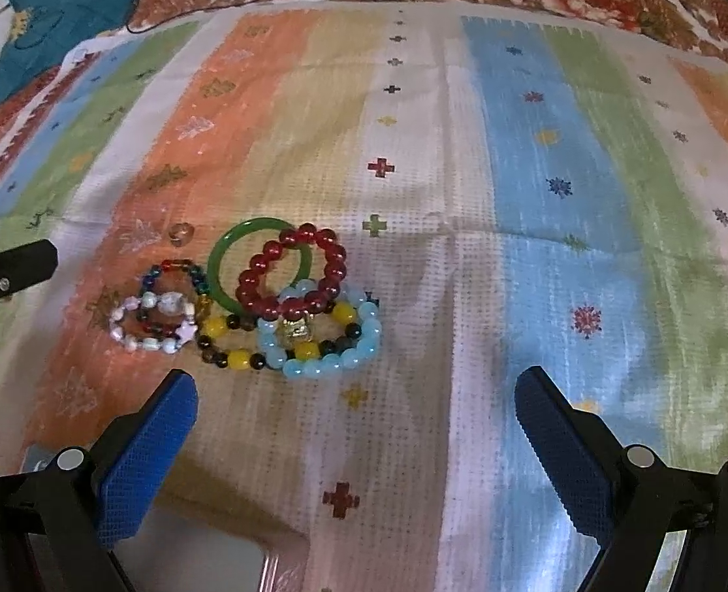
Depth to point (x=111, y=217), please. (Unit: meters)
0.297 m
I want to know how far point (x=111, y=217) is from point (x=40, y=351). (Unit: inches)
5.2 in
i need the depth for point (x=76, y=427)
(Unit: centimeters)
20.9 cm
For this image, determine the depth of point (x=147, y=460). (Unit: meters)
0.080 m
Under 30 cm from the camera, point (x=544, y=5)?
no
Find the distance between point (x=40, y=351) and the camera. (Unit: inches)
9.2 in
